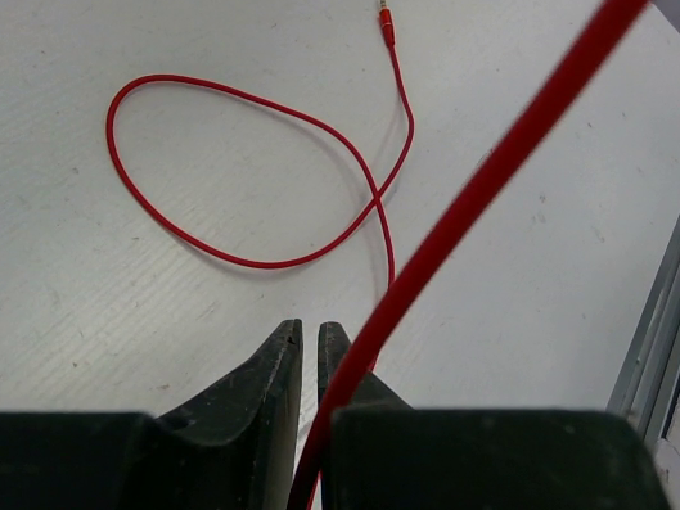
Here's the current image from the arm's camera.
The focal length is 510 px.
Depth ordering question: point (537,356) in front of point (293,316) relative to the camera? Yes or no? No.
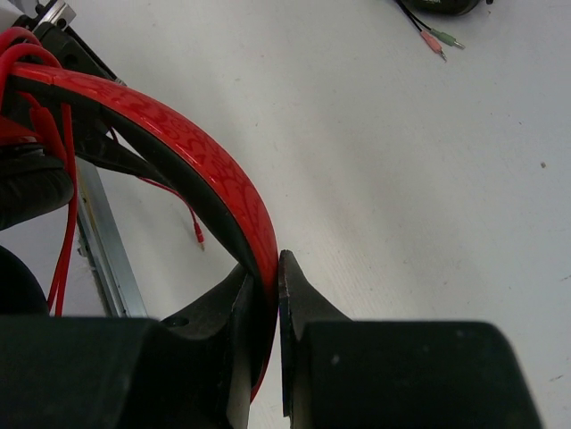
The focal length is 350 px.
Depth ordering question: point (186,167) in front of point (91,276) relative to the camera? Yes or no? Yes.
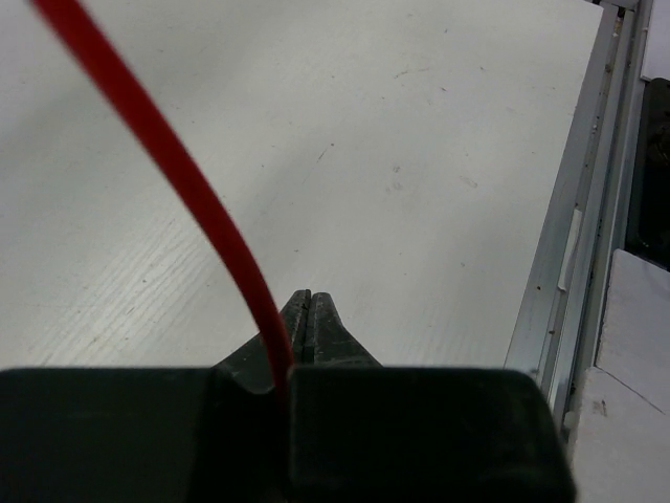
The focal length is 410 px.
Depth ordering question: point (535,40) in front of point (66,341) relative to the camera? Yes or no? No.
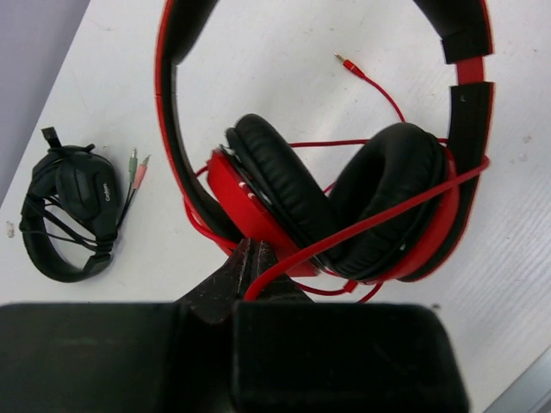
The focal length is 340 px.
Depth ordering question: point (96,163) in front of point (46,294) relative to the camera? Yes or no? Yes.
